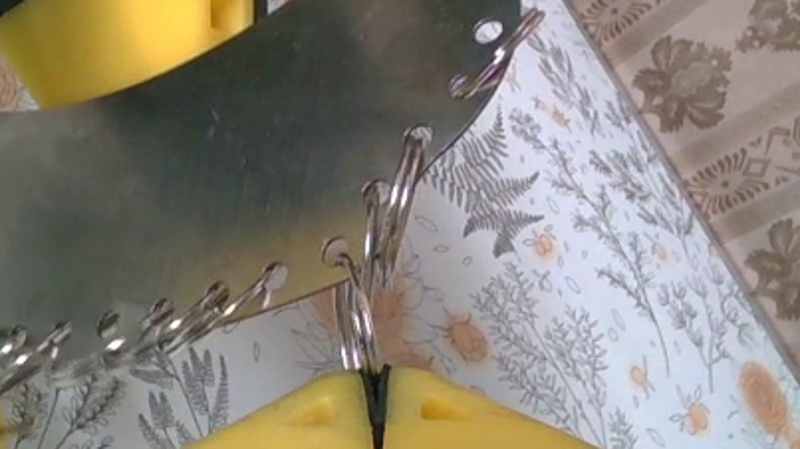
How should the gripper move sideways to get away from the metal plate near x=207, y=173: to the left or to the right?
right
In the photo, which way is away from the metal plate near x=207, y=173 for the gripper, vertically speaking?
down
